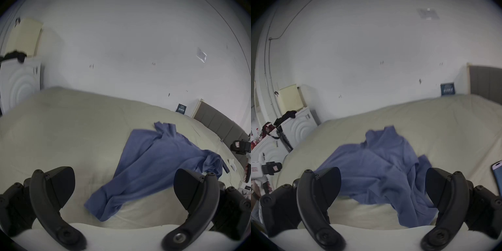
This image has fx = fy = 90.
The surface at column 345, row 125 appears at a camera distance of 0.86 m.
From the lens, the surface at column 361, row 181 is about 0.28 m away.
Looking through the camera, the shirt at column 380, row 171 is about 0.29 m away.
In camera coordinates, the surface at column 410, row 59 has a depth of 0.74 m.
